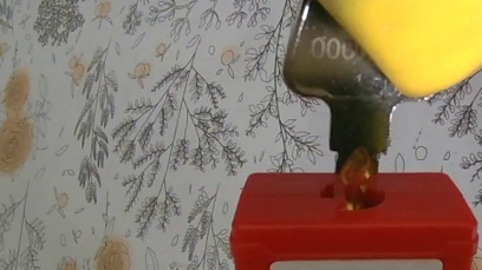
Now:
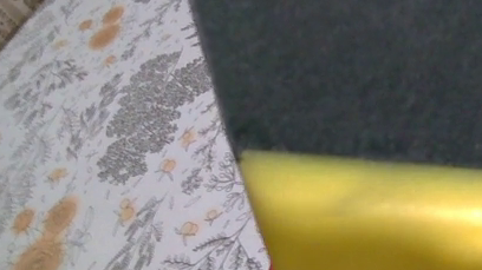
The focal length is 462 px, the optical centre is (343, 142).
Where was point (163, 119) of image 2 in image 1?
out of view
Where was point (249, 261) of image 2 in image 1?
[210, 86]
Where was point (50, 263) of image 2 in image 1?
[22, 140]
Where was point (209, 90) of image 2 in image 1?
out of view
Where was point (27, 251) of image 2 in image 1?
out of view
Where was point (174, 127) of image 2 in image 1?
out of view
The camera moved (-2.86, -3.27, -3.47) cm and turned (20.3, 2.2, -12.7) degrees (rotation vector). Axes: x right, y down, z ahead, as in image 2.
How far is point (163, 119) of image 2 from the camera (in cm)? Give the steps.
Match in image 1: out of view, so can't triangulate
Estimated depth ~ 40.6 cm
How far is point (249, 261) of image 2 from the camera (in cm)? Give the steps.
Match in image 1: (210, 86)
Lens distortion: small
Corrected for the turn = (210, 86) rotated by (-20.3, -2.2, 12.7) degrees = (187, 220)
Shift in x = 187 - 249 = -62 px
Pixels from centre = 187 - 343 = -156 px
Depth = (focal length * move right - pixels from centre * move ahead) / shift = (462 * (-2.86) - (-156) * (-3.47)) / (-62) = (-1321.32 - 541.32) / (-62) = -1862.64 / (-62) = 30.0 cm
